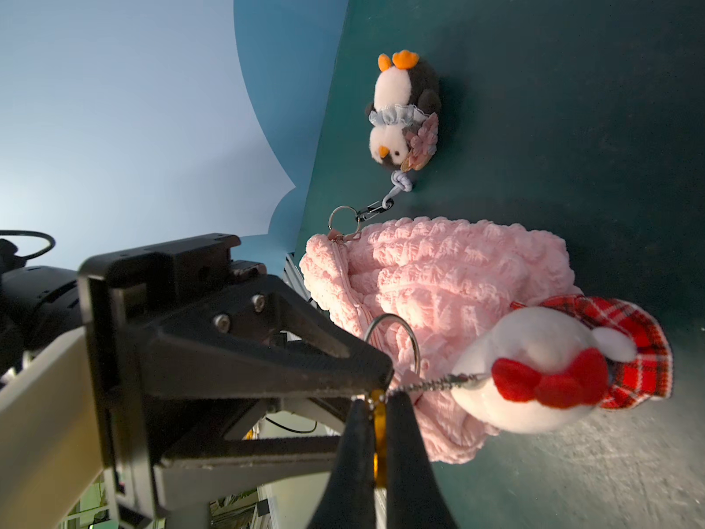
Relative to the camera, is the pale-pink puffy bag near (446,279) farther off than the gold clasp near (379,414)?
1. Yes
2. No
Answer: 1
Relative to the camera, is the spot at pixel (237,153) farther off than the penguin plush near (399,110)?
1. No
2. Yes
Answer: 2
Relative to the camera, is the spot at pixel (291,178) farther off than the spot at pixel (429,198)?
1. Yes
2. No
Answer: 1
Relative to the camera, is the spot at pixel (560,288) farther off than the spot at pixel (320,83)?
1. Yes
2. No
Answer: 2
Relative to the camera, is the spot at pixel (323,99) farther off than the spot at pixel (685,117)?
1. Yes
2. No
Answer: 1
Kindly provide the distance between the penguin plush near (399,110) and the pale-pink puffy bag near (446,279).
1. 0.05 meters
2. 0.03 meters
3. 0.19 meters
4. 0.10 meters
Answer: 3
